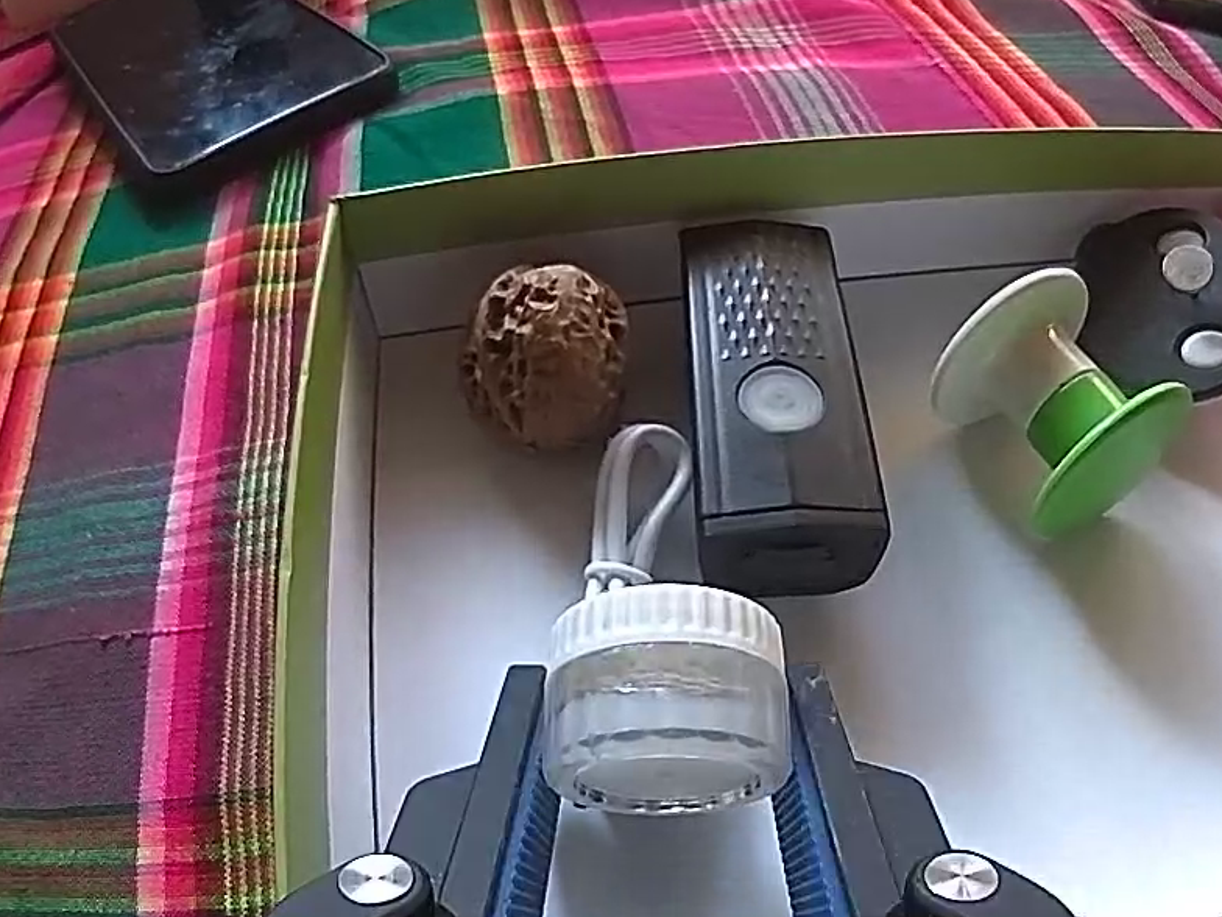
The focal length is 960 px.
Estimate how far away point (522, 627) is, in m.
0.144
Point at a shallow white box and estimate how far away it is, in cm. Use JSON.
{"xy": [1130, 764], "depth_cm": 12.7}
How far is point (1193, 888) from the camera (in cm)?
11.4
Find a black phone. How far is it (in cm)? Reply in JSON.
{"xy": [218, 78], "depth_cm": 24.1}
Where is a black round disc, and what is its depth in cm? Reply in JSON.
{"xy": [1177, 312], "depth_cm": 16.3}
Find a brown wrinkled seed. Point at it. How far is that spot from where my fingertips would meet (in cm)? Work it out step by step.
Where the fingertips would meet: at (658, 702), depth ~ 13.1 cm
Brown wrinkled seed: at (541, 359), depth ~ 14.5 cm
Forward = object depth - fingertip depth = 14.5 - 13.1 = 1.4 cm
Right of the fingertips ~ -1.8 cm
Down from the fingertips ~ -4.9 cm
Straight-line distance = sqrt(forward**2 + right**2 + down**2) = sqrt(1.4**2 + (-1.8)**2 + (-4.9)**2) = 5.4 cm
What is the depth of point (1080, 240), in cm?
18.6
